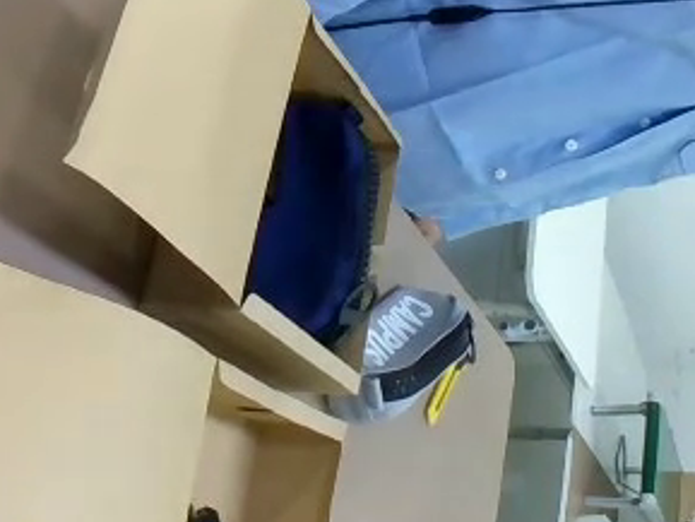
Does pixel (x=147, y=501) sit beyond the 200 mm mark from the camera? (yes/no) Yes.
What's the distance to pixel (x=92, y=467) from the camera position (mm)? In camera coordinates, pixel (x=92, y=467) has a depth of 429 mm.
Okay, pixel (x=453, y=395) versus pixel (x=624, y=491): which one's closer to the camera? In this photo, of pixel (x=453, y=395) and pixel (x=624, y=491), the one closer to the camera is pixel (x=453, y=395).
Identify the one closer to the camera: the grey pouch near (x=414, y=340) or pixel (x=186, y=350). Looking at the grey pouch near (x=414, y=340) and pixel (x=186, y=350), what sits nearer the lens is pixel (x=186, y=350).
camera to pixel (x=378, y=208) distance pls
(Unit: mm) The z-distance from the camera to pixel (x=378, y=208) is 799 mm.
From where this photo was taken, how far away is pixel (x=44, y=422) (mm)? Pixel (x=44, y=422) has a depth from the camera of 405 mm.
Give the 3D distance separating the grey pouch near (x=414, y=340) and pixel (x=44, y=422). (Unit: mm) Going straight from the grey pouch near (x=414, y=340) to pixel (x=44, y=422) covers 536 mm.
